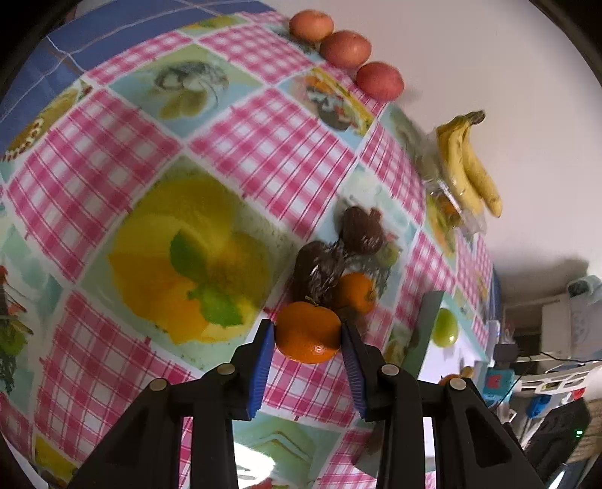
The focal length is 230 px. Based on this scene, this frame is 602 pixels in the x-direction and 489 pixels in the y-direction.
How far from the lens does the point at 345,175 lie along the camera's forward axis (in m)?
0.216

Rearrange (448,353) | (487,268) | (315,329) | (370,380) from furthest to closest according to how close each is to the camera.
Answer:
(487,268) > (448,353) > (315,329) > (370,380)

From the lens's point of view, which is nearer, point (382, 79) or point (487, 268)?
point (382, 79)

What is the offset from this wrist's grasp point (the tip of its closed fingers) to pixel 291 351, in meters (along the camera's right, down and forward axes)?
(-0.006, 0.008, -0.022)

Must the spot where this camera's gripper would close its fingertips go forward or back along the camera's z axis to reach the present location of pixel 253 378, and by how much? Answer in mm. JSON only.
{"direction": "back", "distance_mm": 60}

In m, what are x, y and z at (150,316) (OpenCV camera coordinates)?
(-0.093, 0.031, 0.114)

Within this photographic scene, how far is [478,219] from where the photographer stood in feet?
1.025

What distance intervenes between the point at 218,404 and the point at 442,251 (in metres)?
0.338

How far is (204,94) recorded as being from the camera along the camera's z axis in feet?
0.489

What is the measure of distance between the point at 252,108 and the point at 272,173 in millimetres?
72

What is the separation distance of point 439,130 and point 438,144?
4.1 cm

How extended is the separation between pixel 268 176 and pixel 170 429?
17.4cm

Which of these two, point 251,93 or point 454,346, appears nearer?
point 251,93

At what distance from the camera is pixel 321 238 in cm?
19.1

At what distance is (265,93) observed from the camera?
18.2 cm

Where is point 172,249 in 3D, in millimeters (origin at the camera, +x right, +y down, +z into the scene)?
(-83, -10, 128)

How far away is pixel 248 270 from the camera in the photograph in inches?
6.05

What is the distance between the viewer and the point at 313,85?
0.218 m

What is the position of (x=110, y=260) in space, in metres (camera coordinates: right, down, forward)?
(-0.118, -0.003, 0.104)

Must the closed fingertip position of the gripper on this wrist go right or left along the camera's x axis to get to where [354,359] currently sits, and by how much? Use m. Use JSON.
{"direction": "right", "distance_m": 0.020}

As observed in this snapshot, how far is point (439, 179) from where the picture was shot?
0.286 metres

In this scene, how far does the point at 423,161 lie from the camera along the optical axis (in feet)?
0.949

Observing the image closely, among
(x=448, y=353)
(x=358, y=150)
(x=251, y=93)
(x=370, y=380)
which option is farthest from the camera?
(x=448, y=353)

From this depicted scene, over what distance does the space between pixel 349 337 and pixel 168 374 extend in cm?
11.0

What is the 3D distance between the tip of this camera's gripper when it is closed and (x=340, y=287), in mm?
47

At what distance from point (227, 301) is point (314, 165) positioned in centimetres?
14.1
